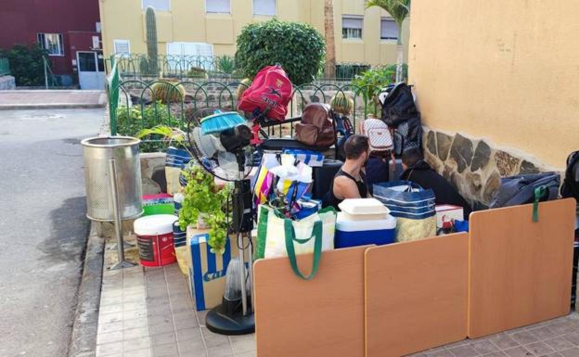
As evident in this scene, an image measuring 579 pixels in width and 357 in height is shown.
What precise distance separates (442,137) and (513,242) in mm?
2344

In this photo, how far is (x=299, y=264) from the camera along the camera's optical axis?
2.78 metres

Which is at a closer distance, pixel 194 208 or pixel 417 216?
pixel 417 216

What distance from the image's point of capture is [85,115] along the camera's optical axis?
16391mm

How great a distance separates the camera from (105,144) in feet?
14.6

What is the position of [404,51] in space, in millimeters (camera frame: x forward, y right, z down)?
(26703, 6127, -6744)

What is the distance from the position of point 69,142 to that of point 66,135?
1.06 metres

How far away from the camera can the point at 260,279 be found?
271cm

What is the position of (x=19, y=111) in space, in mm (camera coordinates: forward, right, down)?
(17203, -9237, -2295)

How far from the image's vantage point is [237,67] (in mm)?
15047

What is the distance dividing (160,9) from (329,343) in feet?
75.6

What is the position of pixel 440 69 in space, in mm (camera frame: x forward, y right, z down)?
(5422, 1635, -1174)

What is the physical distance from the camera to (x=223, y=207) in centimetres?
387

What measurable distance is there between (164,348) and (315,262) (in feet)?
4.10

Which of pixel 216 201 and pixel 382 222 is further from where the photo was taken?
pixel 216 201

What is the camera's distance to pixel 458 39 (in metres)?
5.09

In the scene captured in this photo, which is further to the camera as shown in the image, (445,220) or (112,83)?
(112,83)

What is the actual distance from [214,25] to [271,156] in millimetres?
21881

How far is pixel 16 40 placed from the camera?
88.2ft

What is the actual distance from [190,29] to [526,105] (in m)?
21.8

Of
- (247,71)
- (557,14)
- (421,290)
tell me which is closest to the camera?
(421,290)

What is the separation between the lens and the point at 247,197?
3295 mm

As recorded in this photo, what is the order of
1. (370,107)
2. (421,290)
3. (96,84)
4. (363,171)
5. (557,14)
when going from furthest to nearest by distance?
(96,84), (370,107), (363,171), (557,14), (421,290)
